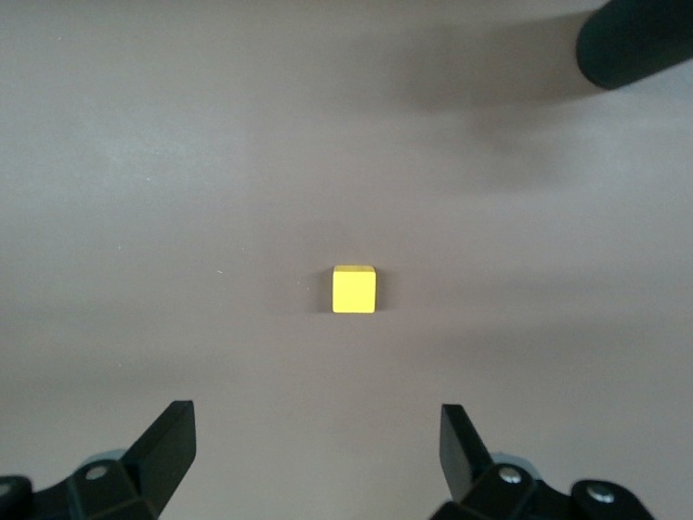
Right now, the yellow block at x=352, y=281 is 0.323 meters from the gripper tips.
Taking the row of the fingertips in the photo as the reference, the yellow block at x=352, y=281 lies above it.
